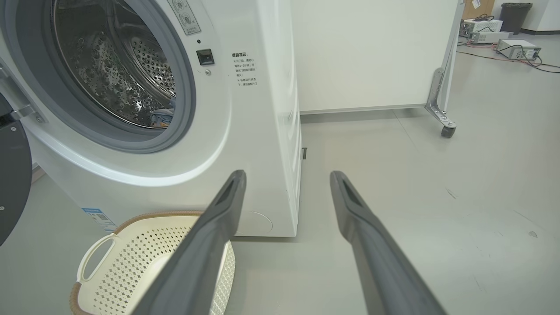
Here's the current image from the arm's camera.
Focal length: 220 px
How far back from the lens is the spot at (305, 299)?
431 mm
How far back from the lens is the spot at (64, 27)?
414 mm
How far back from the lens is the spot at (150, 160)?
427 mm
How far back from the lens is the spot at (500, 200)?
547 mm
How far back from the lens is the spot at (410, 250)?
482 mm
